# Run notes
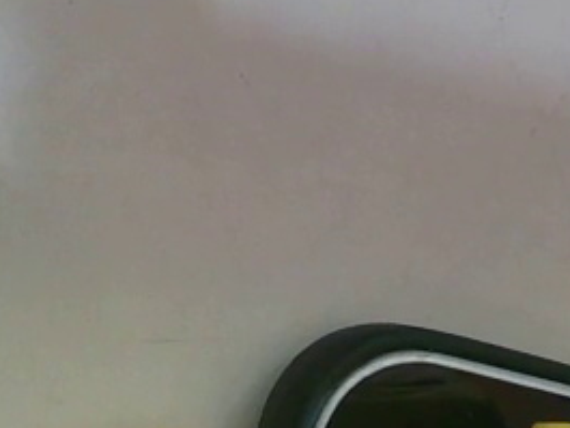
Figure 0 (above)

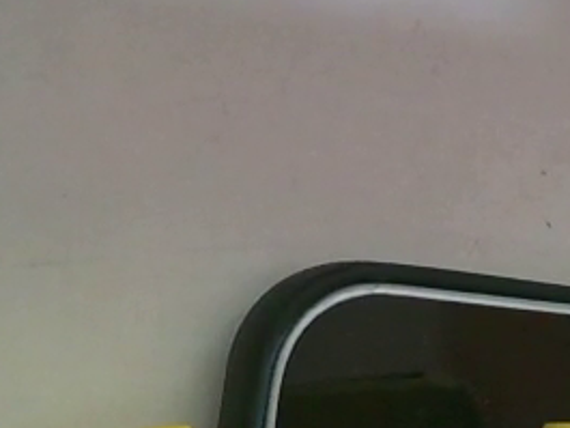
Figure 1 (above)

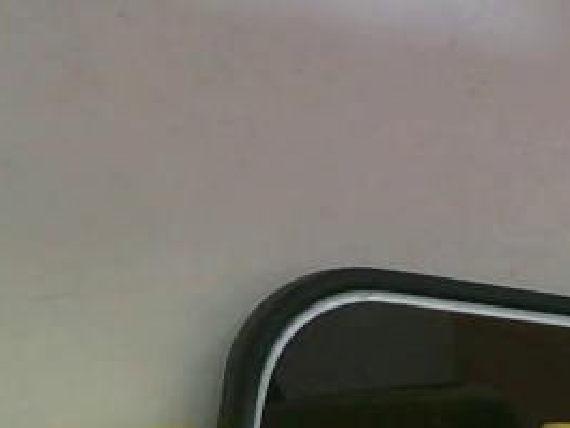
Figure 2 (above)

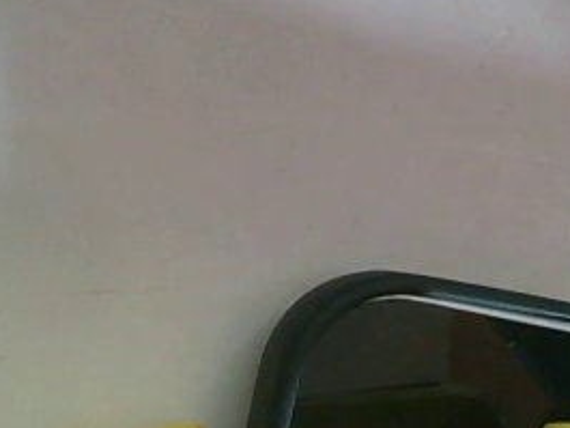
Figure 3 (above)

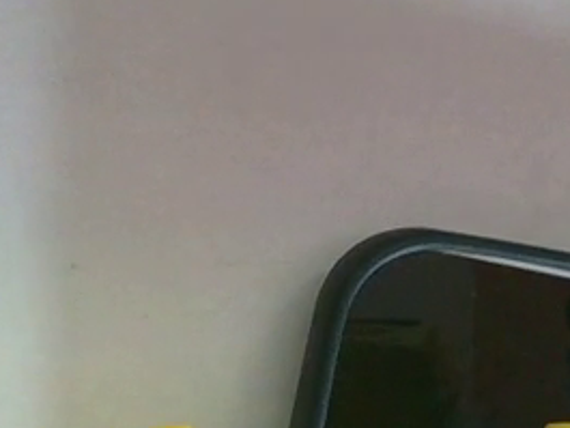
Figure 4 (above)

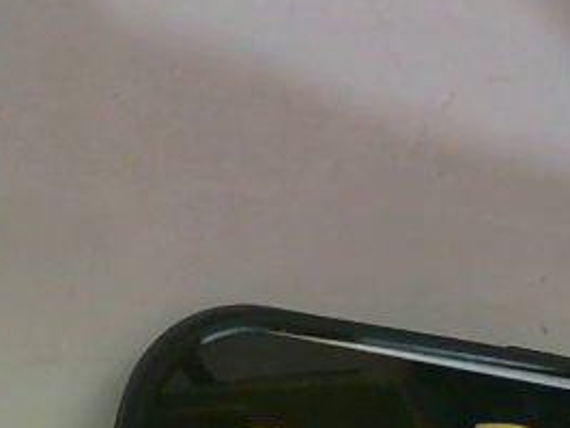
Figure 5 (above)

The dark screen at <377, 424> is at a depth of 0.11 metres.
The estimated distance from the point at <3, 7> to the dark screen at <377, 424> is 0.07 metres.
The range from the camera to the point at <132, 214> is 0.11 metres.
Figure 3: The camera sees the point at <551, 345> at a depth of 0.11 metres.
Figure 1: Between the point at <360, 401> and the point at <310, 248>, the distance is 0.02 metres.
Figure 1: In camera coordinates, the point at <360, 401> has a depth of 0.10 metres.
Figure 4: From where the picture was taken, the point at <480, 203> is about 0.13 metres away.
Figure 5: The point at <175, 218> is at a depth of 0.11 metres.
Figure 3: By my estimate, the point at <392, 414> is 0.11 metres from the camera.
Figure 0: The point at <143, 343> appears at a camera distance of 0.10 metres.
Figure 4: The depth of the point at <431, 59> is 0.13 metres.
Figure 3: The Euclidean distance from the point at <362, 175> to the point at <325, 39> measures 0.02 metres.
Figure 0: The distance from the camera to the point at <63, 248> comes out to 0.09 metres.
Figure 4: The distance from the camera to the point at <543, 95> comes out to 0.13 metres.
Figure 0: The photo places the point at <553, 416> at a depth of 0.11 metres.
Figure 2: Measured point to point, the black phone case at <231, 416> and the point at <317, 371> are 0.01 metres apart.
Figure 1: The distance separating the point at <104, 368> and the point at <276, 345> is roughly 0.02 metres.
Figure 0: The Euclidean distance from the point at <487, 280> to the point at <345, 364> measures 0.03 metres.
